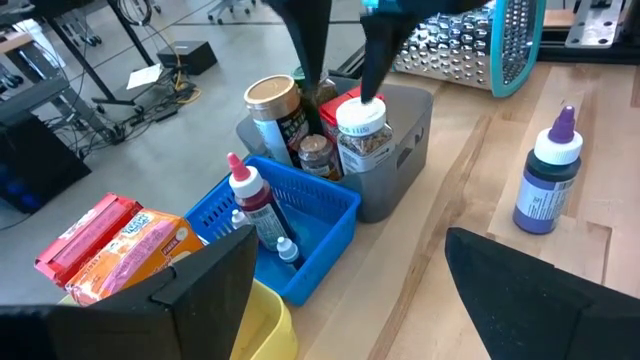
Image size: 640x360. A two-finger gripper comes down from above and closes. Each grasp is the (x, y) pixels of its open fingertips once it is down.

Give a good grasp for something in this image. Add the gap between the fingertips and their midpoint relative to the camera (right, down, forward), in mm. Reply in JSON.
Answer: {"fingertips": [[522, 144], [596, 148]], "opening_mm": 44, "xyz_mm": [170, -26, 231]}

